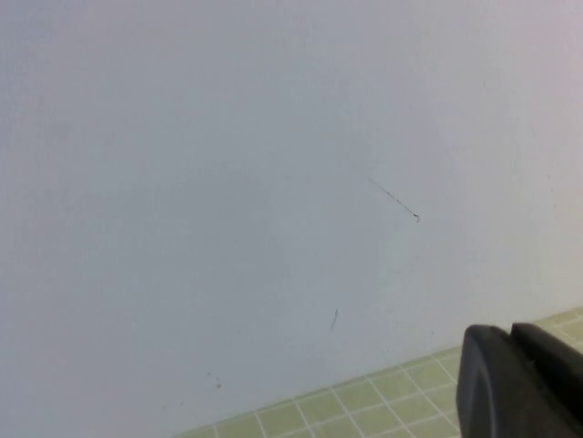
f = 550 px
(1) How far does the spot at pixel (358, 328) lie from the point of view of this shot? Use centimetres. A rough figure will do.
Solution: 68 centimetres
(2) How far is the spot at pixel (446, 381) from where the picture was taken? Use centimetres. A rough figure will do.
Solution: 70 centimetres
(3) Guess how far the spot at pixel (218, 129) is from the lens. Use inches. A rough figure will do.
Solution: 21 inches
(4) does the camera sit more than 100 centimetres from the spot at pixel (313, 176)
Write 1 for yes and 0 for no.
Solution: 0
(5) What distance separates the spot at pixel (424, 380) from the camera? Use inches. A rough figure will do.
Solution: 28 inches
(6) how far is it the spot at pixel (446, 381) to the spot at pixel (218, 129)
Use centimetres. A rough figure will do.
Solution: 43 centimetres
